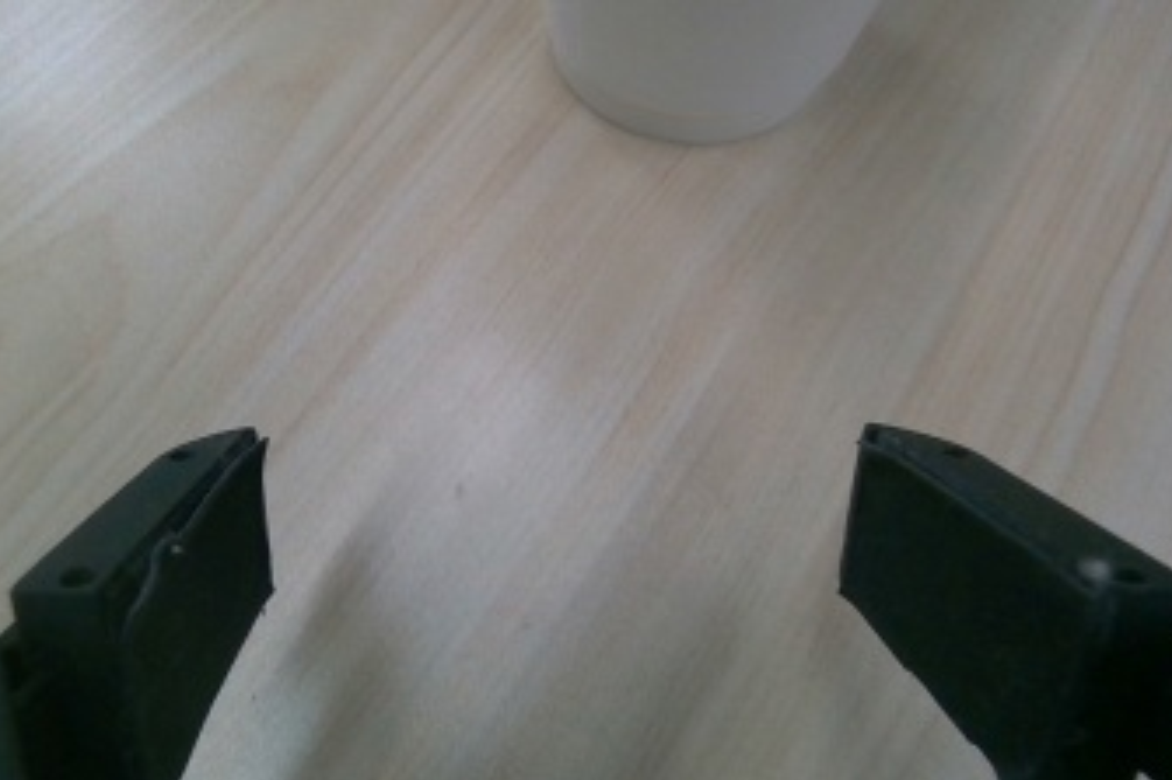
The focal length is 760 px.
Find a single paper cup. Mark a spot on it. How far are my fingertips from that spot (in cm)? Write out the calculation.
Where the fingertips would meet: at (548, 470), depth ~ 11.4 cm
Single paper cup: at (708, 61), depth ~ 13.7 cm
Forward = object depth - fingertip depth = 13.7 - 11.4 = 2.3 cm
Right of the fingertips ~ 3.1 cm
Down from the fingertips ~ -7.3 cm
Total distance = sqrt(forward**2 + right**2 + down**2) = sqrt(2.3**2 + 3.1**2 + (-7.3)**2) = 8.3 cm
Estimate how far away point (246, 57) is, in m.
0.171
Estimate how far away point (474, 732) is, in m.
0.118
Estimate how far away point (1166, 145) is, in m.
0.152
